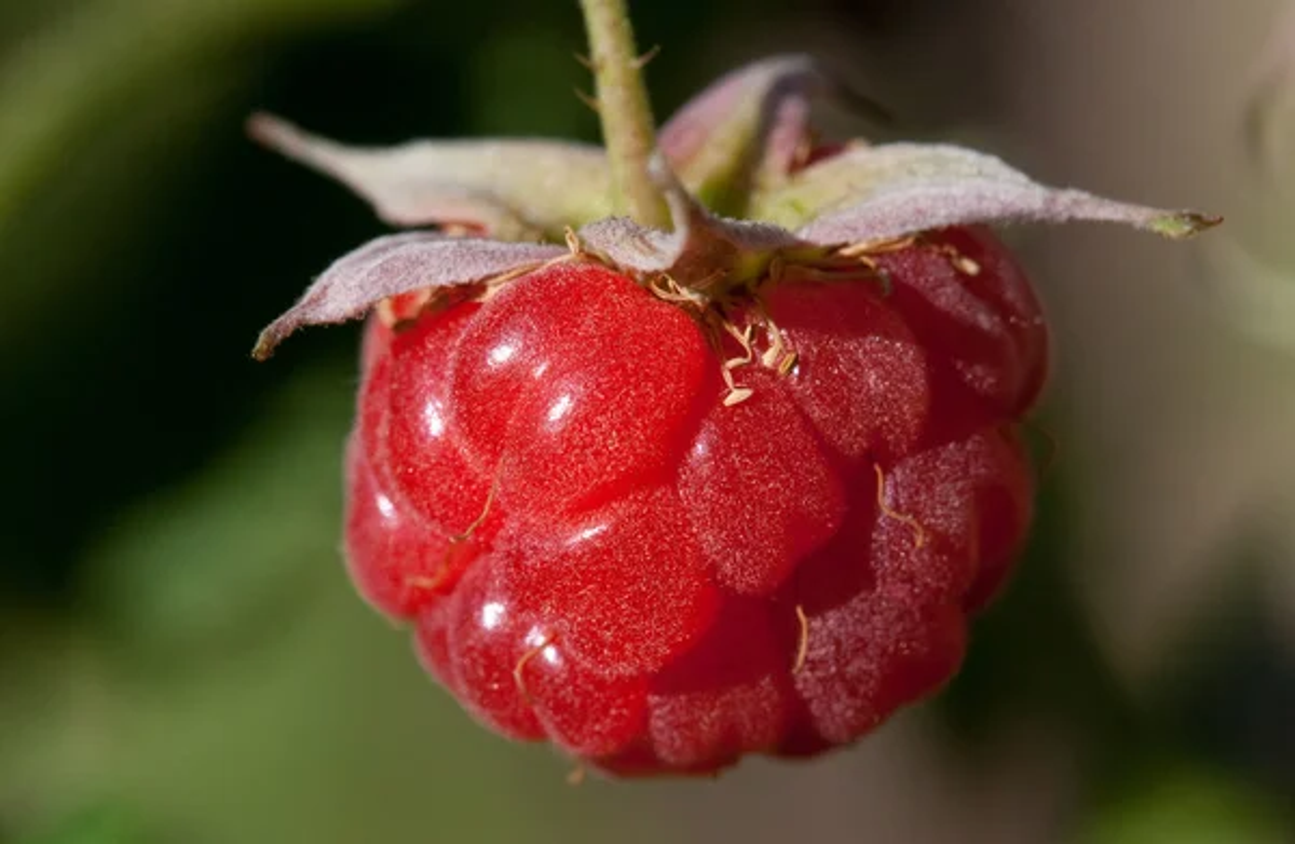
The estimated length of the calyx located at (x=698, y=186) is 2.0 cm.
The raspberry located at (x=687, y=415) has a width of 1.5 cm.
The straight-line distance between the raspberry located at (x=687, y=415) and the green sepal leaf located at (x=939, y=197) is 0.7 cm.
